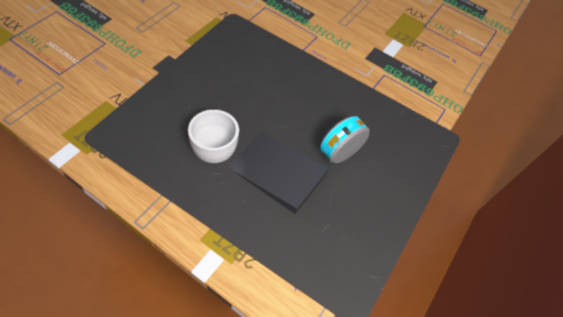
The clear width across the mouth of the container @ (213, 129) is 7.4 cm.
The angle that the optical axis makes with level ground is 57°.
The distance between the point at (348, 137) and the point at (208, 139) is 24.6 cm.
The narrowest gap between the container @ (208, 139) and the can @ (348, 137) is 14.0 cm.
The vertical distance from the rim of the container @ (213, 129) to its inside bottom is 4.5 cm.
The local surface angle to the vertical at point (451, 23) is 90°.
